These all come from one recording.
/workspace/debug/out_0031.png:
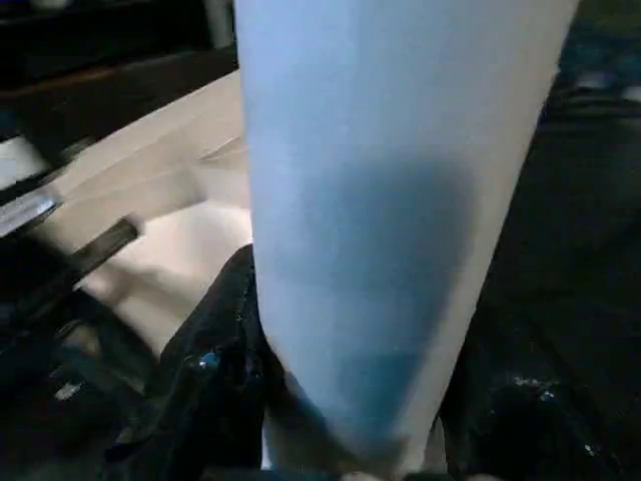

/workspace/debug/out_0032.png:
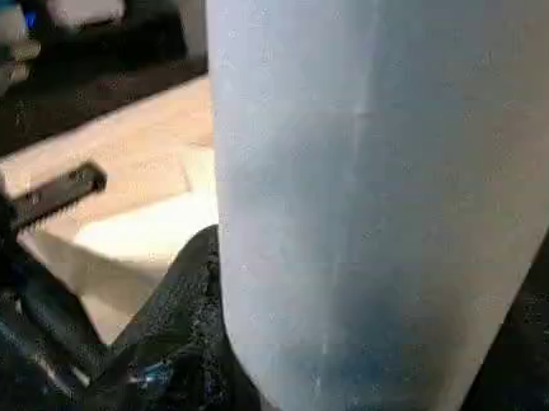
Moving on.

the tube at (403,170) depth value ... 46 mm
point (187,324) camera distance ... 71 mm
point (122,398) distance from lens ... 60 mm
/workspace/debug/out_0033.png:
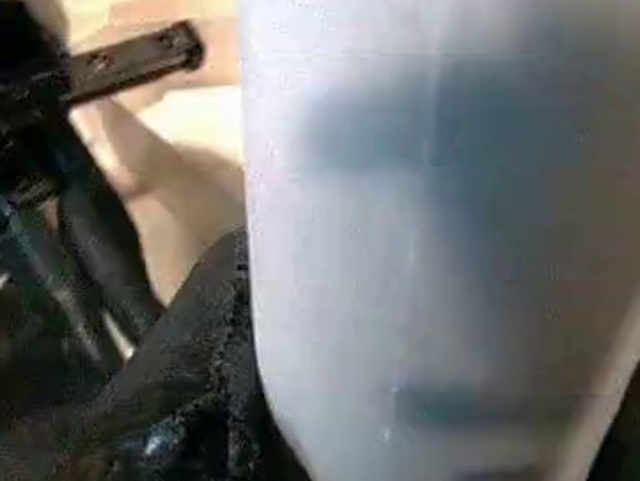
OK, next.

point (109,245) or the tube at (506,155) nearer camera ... The tube at (506,155)
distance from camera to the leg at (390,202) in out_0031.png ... 49 mm
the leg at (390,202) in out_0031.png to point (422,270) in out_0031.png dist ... 12 mm
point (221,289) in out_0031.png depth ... 76 mm
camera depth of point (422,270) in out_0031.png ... 55 mm
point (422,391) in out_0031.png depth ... 70 mm
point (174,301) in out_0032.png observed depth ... 76 mm
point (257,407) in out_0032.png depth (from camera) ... 72 mm
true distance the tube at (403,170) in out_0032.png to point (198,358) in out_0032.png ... 38 mm
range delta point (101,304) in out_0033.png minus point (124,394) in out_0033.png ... 104 mm
